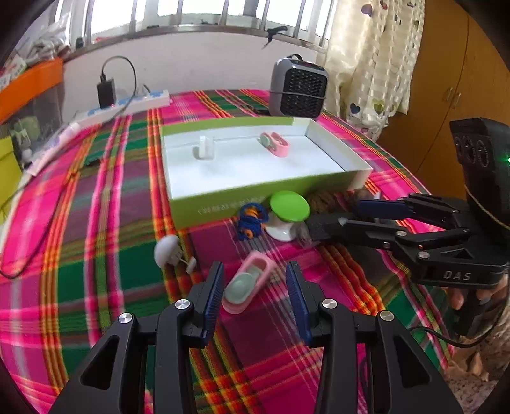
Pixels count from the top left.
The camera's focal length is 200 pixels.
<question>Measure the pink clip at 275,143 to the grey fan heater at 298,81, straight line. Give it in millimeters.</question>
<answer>162 mm</answer>
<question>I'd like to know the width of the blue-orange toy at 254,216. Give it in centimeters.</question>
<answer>2.3 cm</answer>
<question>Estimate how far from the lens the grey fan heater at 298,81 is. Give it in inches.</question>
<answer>11.4 in</answer>
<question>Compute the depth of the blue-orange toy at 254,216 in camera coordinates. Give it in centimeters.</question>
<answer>16.2 cm</answer>
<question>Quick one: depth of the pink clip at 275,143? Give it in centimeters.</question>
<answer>24.9 cm</answer>
